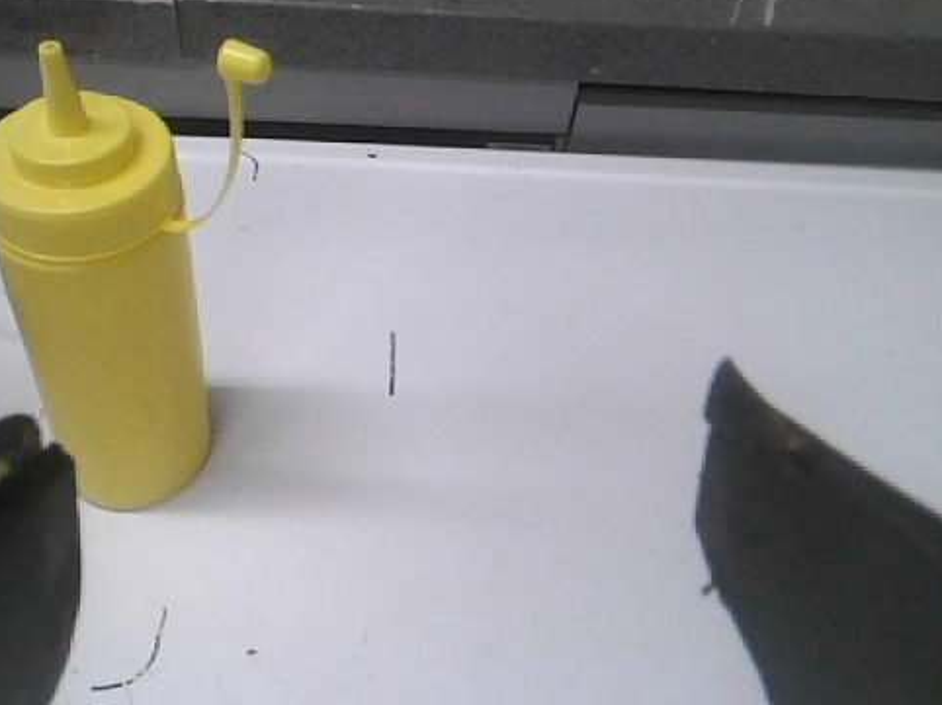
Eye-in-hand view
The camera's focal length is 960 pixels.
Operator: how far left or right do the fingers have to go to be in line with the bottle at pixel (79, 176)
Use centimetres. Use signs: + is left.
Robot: 8.8
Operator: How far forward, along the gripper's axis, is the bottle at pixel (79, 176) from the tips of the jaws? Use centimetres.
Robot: 17.4
